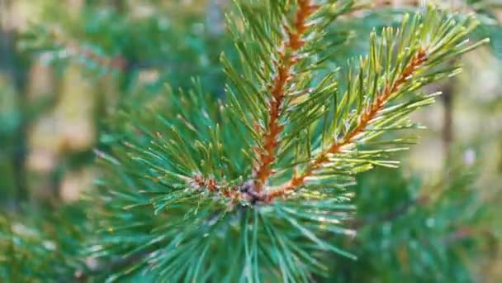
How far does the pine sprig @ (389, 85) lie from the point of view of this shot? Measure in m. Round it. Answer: Close to 0.48m.
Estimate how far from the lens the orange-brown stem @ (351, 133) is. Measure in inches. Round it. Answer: Somewhere near 20in.
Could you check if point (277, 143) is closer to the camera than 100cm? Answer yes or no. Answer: Yes
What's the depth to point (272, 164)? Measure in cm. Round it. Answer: I'd estimate 52cm.
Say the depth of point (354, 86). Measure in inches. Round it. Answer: Roughly 19in.
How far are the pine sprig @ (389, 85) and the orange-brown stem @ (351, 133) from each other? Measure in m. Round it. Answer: Best guess: 0.04m.
